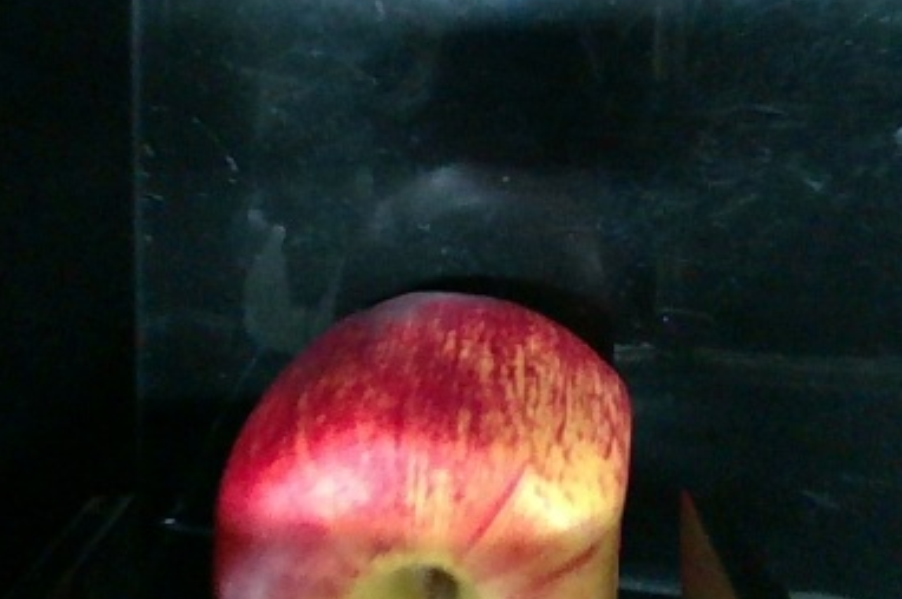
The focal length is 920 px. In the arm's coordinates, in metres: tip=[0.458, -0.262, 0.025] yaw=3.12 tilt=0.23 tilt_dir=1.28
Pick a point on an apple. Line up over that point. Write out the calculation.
Apple: at (426, 545)
Spot straight below the gripper: (417, 513)
Offset right in the picture ≈ 0.006 m
Offset up in the picture ≈ 0.018 m, ignoring height (the point only appears below the landing spot because of the viewpoint)
Picture right, in the arm's axes = (cos(yaw), sin(yaw)) = (cos(3.12), sin(3.12)) = (-1.000, 0.022)
Picture up, in the arm's axes = (-sin(yaw), cos(yaw)) = (-0.022, -1.000)
Move = offset right × picture right + offset up × picture up = 0.006 × (-1.000, 0.022) + 0.018 × (-0.022, -1.000) = (-0.006, -0.018) m
Goal = tip + move = (0.458, -0.262) + (-0.006, -0.018) = (0.452, -0.280) m
Distance to move = √((-0.006)² + (-0.018)²) = 0.019 m
Already lined up (within 0.02 m)? 0.019 < 0.02, so yes
